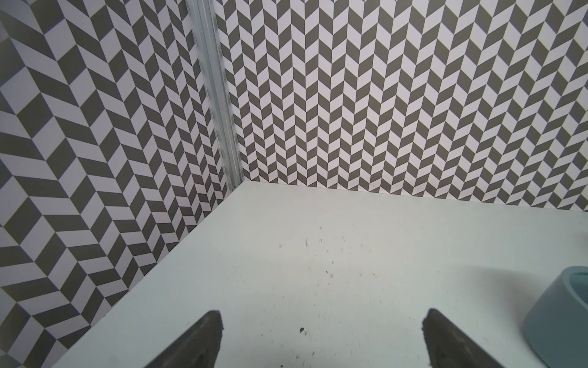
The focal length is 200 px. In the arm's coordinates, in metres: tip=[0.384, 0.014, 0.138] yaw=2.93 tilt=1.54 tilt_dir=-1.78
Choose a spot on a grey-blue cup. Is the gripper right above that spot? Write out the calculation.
Grey-blue cup: at (550, 340)
Going straight down, the gripper lands: below the picture
Error right in the picture ≈ 0.220 m
Error up in the picture ≈ 0.046 m
Picture right, in the arm's axes = (cos(yaw), sin(yaw)) = (cos(2.93), sin(2.93)) = (-0.978, 0.210)
Picture up, in the arm's axes = (-sin(yaw), cos(yaw)) = (-0.210, -0.978)
Move = error right × picture right + error up × picture up = 0.220 × (-0.978, 0.210) + 0.046 × (-0.210, -0.978) = (-0.225, 0.001) m
New position = tip + move = (0.384, 0.014) + (-0.225, 0.001) = (0.159, 0.015) m
Distance to move = √((-0.225)² + 0.001²) = 0.225 m
Lined up (within 0.02 m)? 0.225 ≥ 0.02, so no
